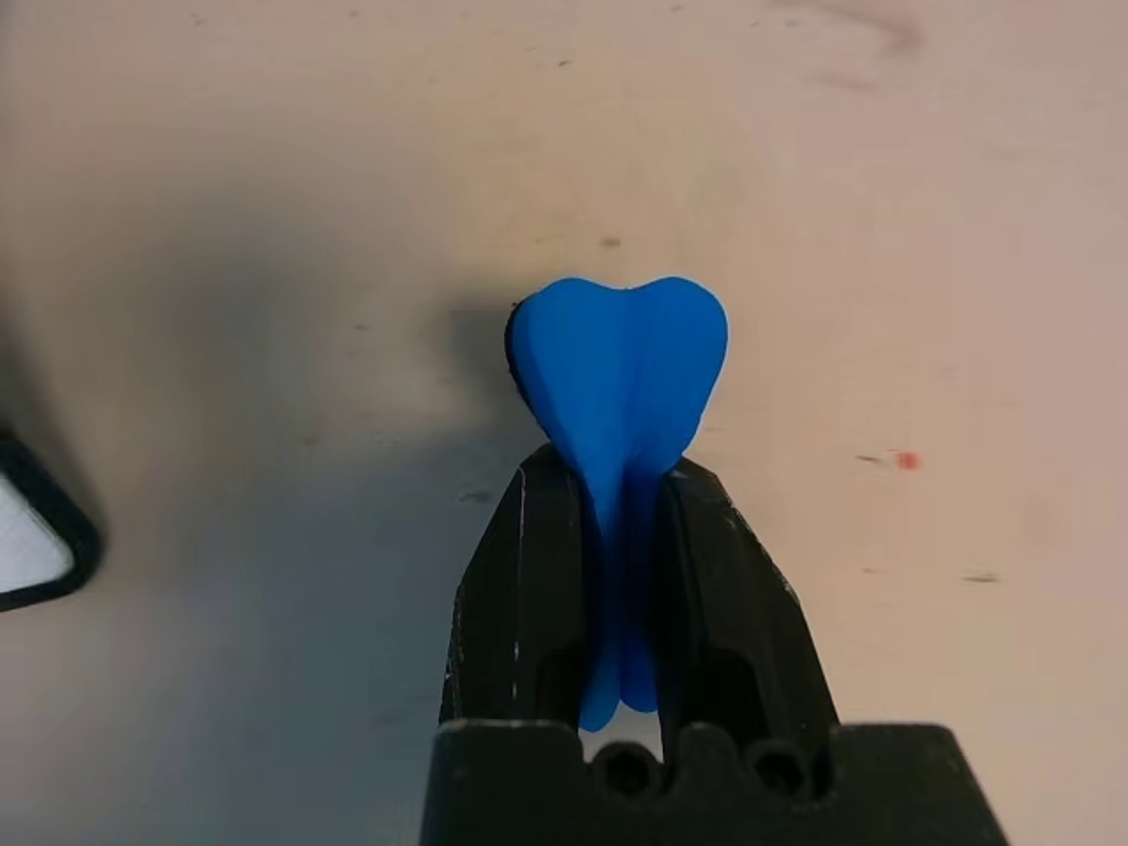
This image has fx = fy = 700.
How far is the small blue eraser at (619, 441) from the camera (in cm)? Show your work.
True span ≈ 6.6 cm
Edge pixels: (617, 290), (624, 703)
Span in pixels = √((624 − 617)² + (703 − 290)²) = 413 px
Depth = focal length × true span / span in pixels = 700 × 6.6 / 413 = 11.2 cm
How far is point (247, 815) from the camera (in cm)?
14.5
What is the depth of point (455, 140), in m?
0.15
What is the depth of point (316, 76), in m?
0.15
